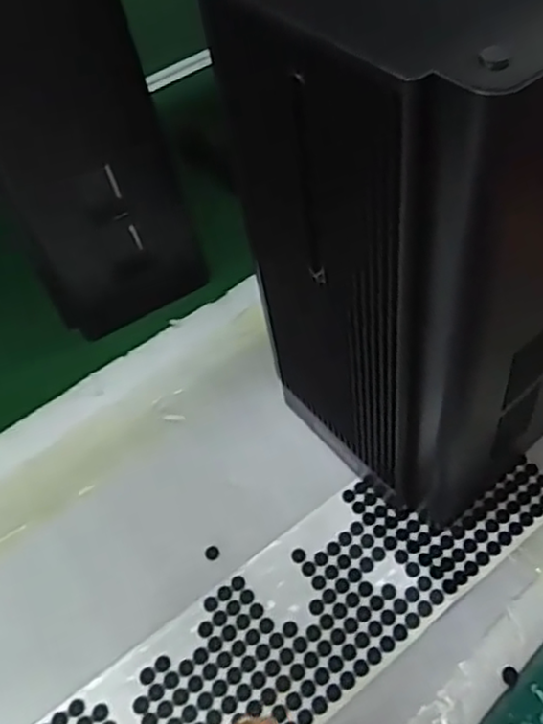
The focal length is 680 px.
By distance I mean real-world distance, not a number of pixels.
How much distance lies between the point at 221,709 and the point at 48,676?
115 millimetres

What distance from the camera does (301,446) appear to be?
546 millimetres

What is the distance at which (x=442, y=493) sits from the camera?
1.517ft

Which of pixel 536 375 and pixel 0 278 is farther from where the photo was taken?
pixel 0 278

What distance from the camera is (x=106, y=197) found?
561 mm

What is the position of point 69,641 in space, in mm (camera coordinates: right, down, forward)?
(-132, 181, 483)

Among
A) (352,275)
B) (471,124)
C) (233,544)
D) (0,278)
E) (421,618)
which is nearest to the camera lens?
(471,124)

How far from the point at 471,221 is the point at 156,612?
352 millimetres

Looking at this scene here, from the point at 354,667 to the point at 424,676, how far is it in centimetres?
4.4

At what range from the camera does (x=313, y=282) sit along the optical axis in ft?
1.256

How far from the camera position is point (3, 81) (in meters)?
0.459

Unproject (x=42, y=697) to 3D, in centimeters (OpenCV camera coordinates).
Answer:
(-14.2, 20.8, 46.5)

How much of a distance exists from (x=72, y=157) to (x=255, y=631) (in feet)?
1.203

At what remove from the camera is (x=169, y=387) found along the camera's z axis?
595 mm

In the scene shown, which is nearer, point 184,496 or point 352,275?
point 352,275

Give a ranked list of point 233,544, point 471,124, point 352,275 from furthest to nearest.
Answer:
point 233,544, point 352,275, point 471,124

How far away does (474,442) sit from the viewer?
1.389ft

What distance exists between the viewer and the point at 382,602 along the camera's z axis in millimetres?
468

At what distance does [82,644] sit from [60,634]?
17mm

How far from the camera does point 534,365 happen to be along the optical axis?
1.326 feet

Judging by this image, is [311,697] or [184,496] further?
[184,496]

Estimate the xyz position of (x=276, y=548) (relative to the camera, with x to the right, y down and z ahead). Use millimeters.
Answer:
(4, 130, 500)

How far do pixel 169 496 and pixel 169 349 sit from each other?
138mm
